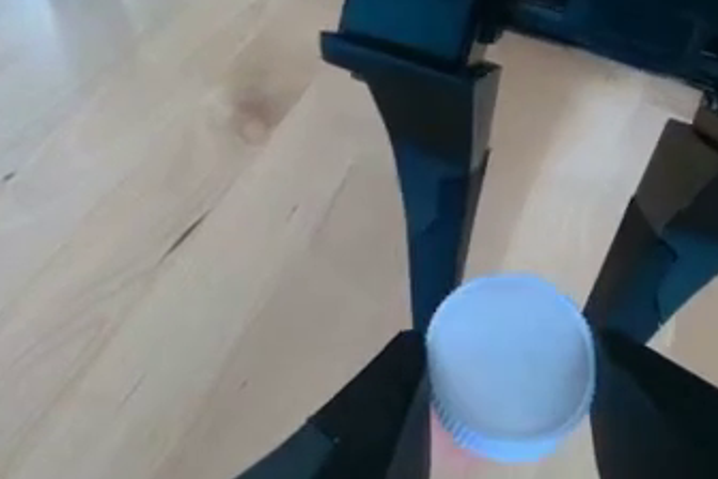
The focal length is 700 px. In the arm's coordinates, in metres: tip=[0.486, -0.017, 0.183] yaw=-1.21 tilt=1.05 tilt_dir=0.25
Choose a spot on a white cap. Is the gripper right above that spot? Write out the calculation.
White cap: pixel (507, 336)
Going straight down, the gripper lands at: (517, 367)
Gap right in the picture ≈ -0.004 m
Gap up in the picture ≈ 0.000 m
Picture right, in the arm's axes = (cos(yaw), sin(yaw)) = (cos(-1.21), sin(-1.21)) = (0.353, -0.936)
Picture up, in the arm's axes = (-sin(yaw), cos(yaw)) = (0.936, 0.353)
Move = gap right · picture right + gap up · picture up = -0.004 · (0.353, -0.936) + 0.000 · (0.936, 0.353) = (-0.001, 0.004) m
Goal = tip + move = (0.486, -0.017) + (-0.001, 0.004) = (0.485, -0.013) m
Length of the move = √((-0.001)² + 0.004²) = 0.004 m
Lined up (within 0.02 m)? 0.004 < 0.02, so yes
